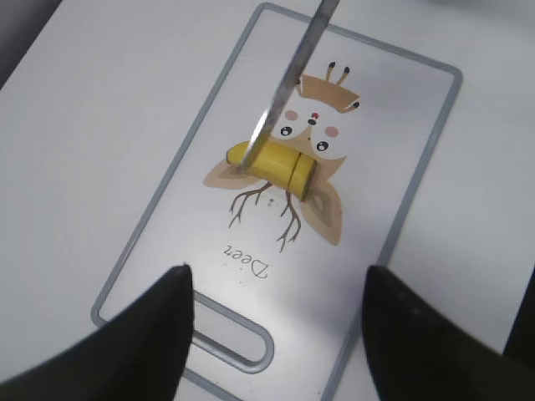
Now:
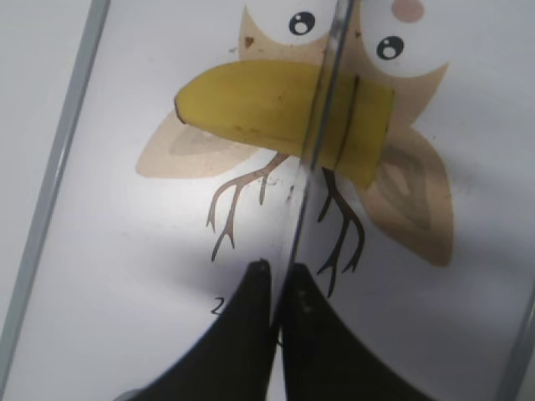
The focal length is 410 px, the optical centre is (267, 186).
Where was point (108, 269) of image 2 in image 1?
[180, 225]
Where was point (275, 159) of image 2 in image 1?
[266, 185]
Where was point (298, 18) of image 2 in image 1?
[285, 129]
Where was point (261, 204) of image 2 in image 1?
[255, 205]
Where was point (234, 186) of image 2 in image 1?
[245, 195]
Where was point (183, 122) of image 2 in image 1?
[229, 163]
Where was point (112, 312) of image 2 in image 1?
[177, 245]
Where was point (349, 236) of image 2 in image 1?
[293, 225]
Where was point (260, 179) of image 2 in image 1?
[257, 193]
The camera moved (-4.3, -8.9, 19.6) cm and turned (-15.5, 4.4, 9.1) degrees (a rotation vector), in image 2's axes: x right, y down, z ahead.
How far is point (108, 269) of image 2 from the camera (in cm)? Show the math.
Match in image 1: (180, 225)
Lens distortion: small
Corrected for the turn = (180, 225) rotated by (15.5, -4.4, -9.1) degrees = (144, 130)
Disparity in y = 130 − 269 = -139 px
Pixels from centre = 130 − 186 = -56 px
Depth = (focal length × move down − pixels from centre × move ahead) / disparity = (410 × (-8.9) − (-56) × 19.6) / (-139) = (-3649 − (-1097.6)) / (-139) = -2551.4 / (-139) = 18.4 cm
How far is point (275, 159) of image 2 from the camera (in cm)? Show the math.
Match in image 1: (266, 185)
Lens distortion: small
Corrected for the turn = (266, 185) rotated by (15.5, -4.4, -9.1) degrees = (224, 74)
Disparity in y = 74 − 159 = -85 px
Pixels from centre = 74 − 186 = -112 px
Depth = (focal length × move down − pixels from centre × move ahead) / disparity = (410 × (-8.9) − (-112) × 19.6) / (-85) = (-3649 − (-2195.2)) / (-85) = -1453.8 / (-85) = 17.1 cm
